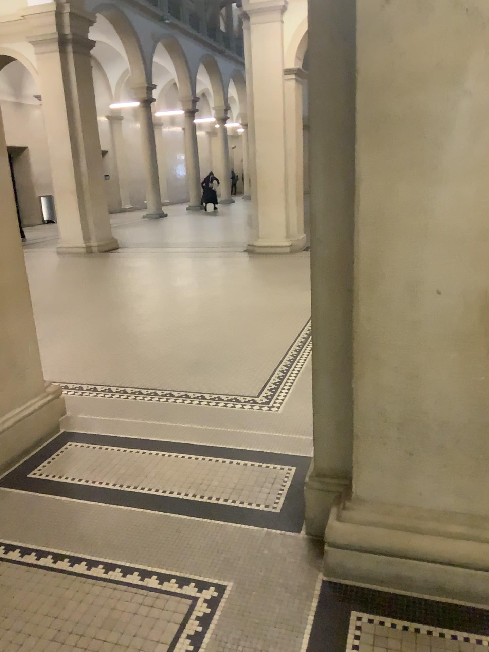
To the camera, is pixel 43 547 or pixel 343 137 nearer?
pixel 343 137

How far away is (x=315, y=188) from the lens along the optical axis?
2012mm

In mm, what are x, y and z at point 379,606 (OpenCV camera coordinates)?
(483, 1020, 1909)

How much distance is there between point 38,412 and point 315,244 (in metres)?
2.04

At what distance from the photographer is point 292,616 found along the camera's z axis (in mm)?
1860

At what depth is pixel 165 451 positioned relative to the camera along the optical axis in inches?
120

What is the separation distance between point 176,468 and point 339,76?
6.67 feet

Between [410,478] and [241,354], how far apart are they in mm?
2681

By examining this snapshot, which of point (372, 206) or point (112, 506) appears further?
point (112, 506)

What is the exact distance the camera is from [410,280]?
176 cm

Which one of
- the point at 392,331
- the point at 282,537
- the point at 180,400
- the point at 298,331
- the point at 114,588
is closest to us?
the point at 392,331

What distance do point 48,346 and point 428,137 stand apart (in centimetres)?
398

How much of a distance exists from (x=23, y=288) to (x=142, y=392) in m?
1.19

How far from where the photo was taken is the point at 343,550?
2021 millimetres

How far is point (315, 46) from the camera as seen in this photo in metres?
1.96

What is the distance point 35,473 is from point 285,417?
1480 millimetres

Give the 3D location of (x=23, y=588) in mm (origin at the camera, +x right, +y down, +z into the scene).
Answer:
(-835, 1021, 2037)

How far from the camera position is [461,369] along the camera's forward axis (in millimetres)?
1788

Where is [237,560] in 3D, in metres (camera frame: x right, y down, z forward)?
(-0.03, 0.96, 2.14)

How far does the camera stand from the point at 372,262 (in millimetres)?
1780

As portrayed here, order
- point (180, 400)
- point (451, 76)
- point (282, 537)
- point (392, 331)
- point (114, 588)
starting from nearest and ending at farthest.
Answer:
point (451, 76) → point (392, 331) → point (114, 588) → point (282, 537) → point (180, 400)

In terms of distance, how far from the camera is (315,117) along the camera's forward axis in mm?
1966

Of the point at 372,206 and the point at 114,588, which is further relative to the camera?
the point at 114,588
